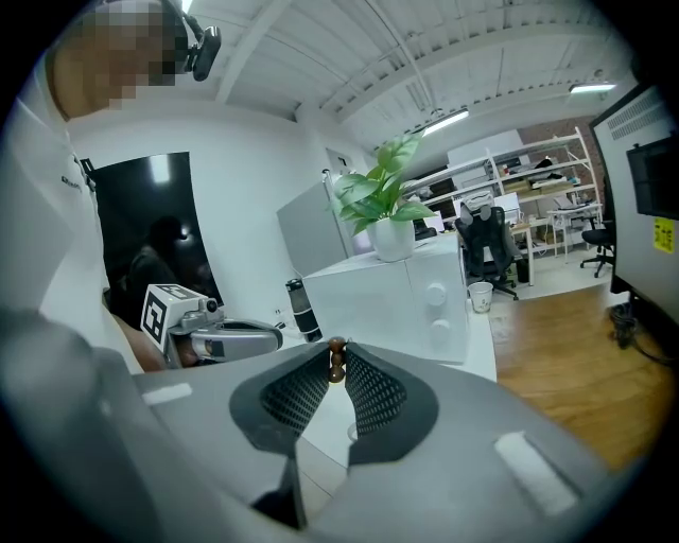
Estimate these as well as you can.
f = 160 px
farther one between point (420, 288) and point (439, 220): Point (439, 220).
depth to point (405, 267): 298 millimeters.
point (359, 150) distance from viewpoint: 2091 millimeters.
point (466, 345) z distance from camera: 254 millimeters.
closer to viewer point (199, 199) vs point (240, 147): Point (199, 199).
